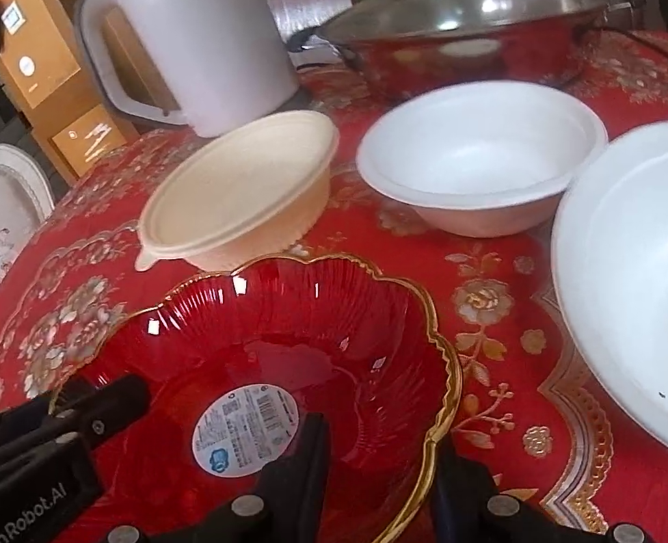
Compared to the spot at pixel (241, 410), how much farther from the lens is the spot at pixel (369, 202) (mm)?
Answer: From the viewpoint, the spot at pixel (369, 202) is farther than the spot at pixel (241, 410) by approximately 112 millimeters.
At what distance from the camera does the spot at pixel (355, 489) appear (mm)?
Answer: The image puts the spot at pixel (355, 489) at a depth of 122 millimeters.
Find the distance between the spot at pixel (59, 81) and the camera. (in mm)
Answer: Along the camera's viewing axis, the spot at pixel (59, 81) is 912 millimeters out.
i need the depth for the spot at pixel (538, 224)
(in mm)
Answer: The camera is separated from the spot at pixel (538, 224) by 203 millimeters.
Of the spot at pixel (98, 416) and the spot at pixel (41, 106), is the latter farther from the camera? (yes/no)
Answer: Yes.
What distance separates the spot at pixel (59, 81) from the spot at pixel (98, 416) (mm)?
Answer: The distance from the spot at pixel (59, 81) to the spot at pixel (98, 416) is 1203 millimeters.
